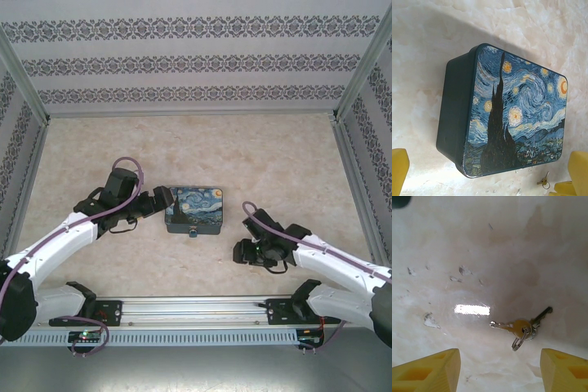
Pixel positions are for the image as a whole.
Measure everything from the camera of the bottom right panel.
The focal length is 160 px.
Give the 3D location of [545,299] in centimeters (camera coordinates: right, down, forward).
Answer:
(3.4, 0.3, 9.7)

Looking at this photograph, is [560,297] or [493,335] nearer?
[560,297]

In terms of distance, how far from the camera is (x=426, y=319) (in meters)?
0.138

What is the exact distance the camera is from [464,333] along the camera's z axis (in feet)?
0.418

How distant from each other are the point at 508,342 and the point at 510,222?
80mm

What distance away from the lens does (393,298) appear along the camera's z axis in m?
0.145

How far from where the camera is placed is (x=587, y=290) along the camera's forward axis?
0.087 meters

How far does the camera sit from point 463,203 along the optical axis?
0.099 meters

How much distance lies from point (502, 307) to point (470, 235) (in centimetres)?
5.2

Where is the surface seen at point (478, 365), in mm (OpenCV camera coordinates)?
(-9, 59, 132)

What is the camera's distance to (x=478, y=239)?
0.336ft

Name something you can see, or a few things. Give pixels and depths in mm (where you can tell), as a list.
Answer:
- ring (519, 341)
- brassy key (507, 326): 112 mm

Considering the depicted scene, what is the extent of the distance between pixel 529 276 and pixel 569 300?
0.090 feet

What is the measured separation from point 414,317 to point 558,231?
13.0 cm

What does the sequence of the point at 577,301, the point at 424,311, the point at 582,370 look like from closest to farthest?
the point at 582,370 < the point at 577,301 < the point at 424,311

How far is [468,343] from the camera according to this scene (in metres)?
0.130

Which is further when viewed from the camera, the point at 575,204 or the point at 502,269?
the point at 502,269

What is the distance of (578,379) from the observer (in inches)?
2.28
